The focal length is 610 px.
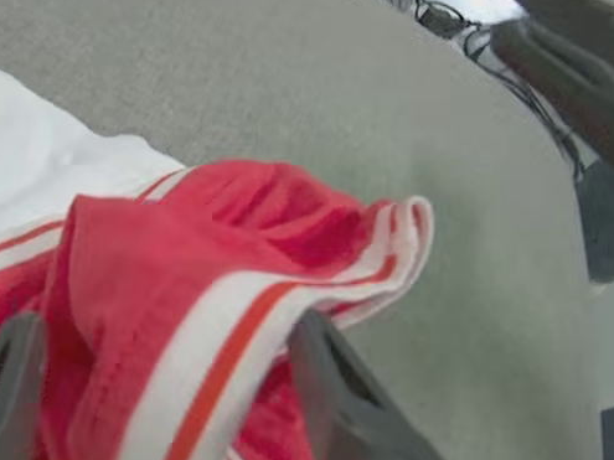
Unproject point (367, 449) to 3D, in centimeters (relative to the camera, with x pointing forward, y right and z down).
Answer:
(8.0, 0.7, 2.8)

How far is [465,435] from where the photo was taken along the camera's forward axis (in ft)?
0.792

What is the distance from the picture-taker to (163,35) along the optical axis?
26.1 centimetres

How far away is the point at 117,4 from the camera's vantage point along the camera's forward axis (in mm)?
258

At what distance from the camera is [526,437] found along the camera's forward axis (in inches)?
10.04

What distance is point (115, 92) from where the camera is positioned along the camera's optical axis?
0.231m

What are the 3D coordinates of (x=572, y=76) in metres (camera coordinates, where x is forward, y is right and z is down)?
(0.210, 0.080, -0.047)

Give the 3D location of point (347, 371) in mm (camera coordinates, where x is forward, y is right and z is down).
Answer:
(93, 6, 21)

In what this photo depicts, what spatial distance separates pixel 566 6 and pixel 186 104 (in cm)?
14.3

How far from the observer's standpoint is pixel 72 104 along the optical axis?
0.714 ft

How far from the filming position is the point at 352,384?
0.092 metres

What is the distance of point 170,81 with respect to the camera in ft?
0.813

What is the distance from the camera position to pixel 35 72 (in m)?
0.218
